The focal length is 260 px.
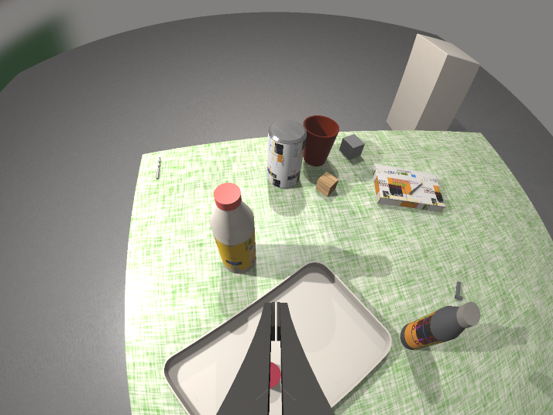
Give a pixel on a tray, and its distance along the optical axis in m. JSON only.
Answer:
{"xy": [321, 330], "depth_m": 0.357}

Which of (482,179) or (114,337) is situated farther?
(114,337)

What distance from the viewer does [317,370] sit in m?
0.321

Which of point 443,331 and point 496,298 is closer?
point 443,331

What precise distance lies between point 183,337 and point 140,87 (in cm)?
237.1

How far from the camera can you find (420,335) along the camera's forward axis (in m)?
0.298

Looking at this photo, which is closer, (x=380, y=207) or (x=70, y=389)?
(x=380, y=207)

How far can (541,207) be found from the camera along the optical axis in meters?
1.418

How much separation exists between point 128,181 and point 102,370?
102.1 centimetres

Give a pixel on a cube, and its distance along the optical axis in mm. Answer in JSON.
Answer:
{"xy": [327, 184], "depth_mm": 484}

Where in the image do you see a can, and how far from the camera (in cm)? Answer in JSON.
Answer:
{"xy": [285, 152], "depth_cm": 43.1}

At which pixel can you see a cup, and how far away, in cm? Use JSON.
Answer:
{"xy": [317, 143], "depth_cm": 48.8}

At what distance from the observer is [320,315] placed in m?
0.370

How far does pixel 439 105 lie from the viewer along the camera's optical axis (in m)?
1.330

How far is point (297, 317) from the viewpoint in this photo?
14.50 inches

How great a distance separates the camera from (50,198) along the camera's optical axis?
125.1 centimetres

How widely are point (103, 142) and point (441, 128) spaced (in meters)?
2.383

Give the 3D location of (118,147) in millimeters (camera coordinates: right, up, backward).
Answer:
(-1067, 406, -1516)

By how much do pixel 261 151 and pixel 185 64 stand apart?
90.37 inches

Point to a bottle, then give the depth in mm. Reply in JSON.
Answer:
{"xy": [233, 229], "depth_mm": 302}

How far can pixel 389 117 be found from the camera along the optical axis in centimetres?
173.5

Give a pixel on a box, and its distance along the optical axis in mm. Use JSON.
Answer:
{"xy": [400, 186], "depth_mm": 503}

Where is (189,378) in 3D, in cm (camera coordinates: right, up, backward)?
(-12.5, -24.4, -30.4)
